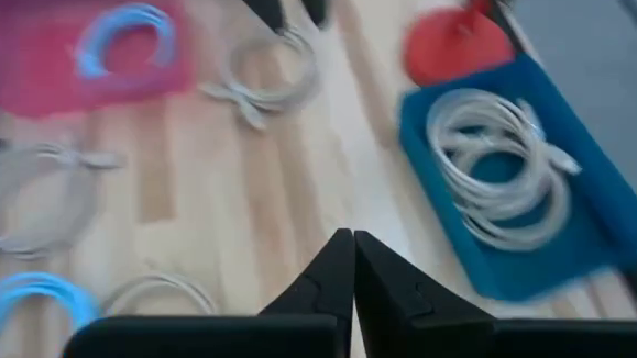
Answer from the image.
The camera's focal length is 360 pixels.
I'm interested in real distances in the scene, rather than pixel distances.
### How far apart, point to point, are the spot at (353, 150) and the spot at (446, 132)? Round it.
Around 12 centimeters, point to point.

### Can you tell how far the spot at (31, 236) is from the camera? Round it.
About 42 centimeters.

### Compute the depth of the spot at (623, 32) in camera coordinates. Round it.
Close to 169 centimeters.

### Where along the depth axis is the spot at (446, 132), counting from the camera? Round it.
About 42 centimeters.

